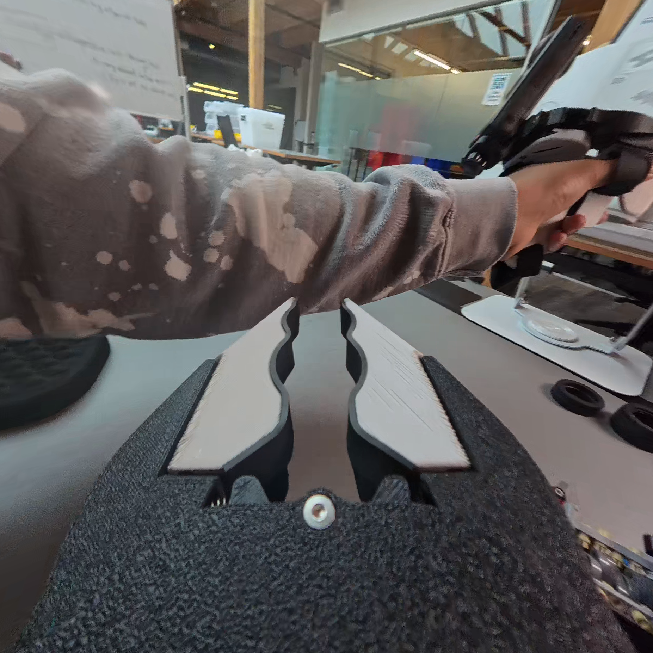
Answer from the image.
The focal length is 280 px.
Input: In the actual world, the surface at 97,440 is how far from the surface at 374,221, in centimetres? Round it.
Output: Around 25 centimetres
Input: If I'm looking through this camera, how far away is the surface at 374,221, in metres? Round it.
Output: Around 0.19 metres
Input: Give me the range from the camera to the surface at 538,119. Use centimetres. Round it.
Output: Around 24 centimetres
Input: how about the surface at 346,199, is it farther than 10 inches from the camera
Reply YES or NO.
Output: NO
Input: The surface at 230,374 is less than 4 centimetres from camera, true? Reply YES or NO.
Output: NO
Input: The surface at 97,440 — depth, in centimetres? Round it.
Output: Around 20 centimetres
